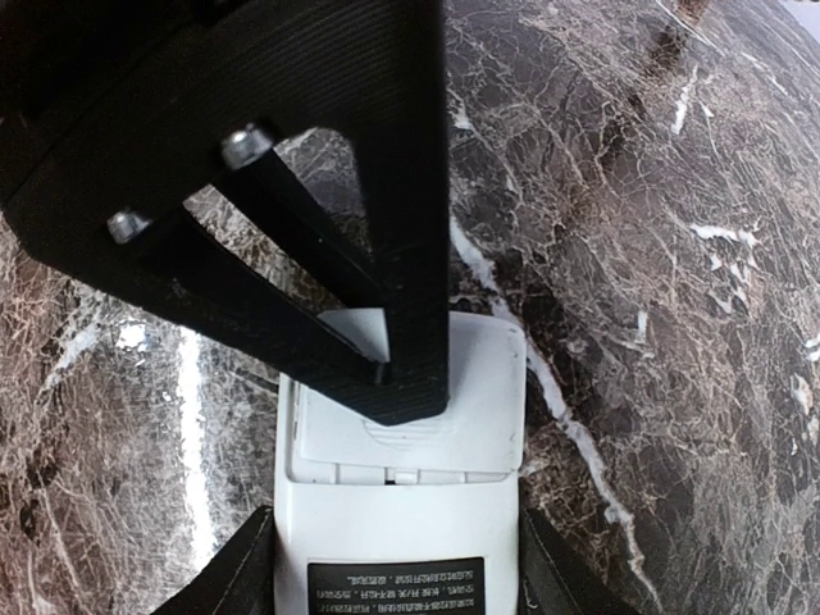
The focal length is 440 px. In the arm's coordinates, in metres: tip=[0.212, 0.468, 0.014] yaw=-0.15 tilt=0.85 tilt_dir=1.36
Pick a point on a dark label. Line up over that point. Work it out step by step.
Dark label: pixel (449, 588)
Where the gripper would land: (399, 531)
Error right in the image ~ 0.009 m
Error up in the image ~ -0.012 m
Image right, in the arm's axes = (cos(yaw), sin(yaw)) = (cos(-0.15), sin(-0.15)) = (0.989, -0.149)
Image up, in the arm's axes = (-sin(yaw), cos(yaw)) = (0.149, 0.989)
Move = error right * image right + error up * image up = 0.009 * (0.989, -0.149) + (-0.012) * (0.149, 0.989) = (0.007, -0.013) m
New position = tip + move = (0.212, 0.468) + (0.007, -0.013) = (0.219, 0.455) m
Length of the move = sqrt(0.007**2 + (-0.013)**2) = 0.015 m
Lined up already (within 0.02 m)? 0.015 < 0.02, so yes
